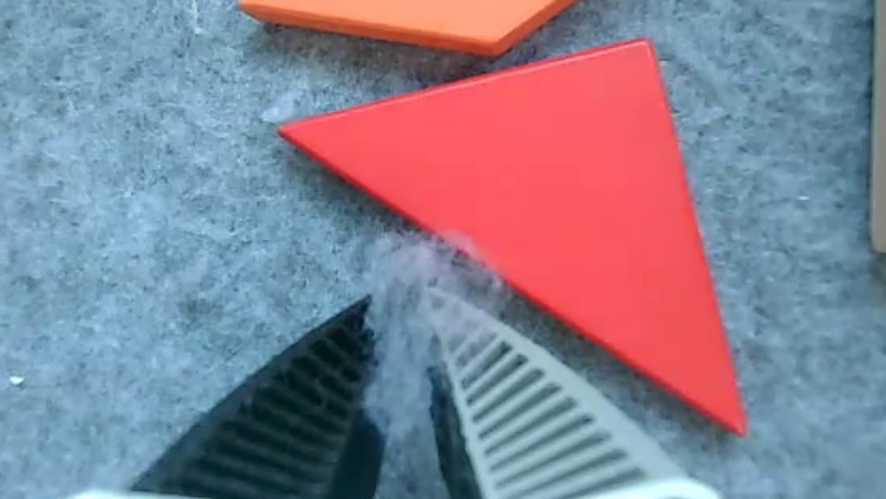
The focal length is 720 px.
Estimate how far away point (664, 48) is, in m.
0.129
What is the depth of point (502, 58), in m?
0.133
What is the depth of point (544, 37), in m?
0.132
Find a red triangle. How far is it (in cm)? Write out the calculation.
Position in the image: (549, 160)
Edges: (510, 282), (655, 61)
Apparent size = √((655 − 510)² + (282 − 61)²) = 264 px
Physical size ≈ 4.4 cm
Distance from the camera = focal length × physical size / apparent size = 720 × 4.4 / 264 = 12.0 cm
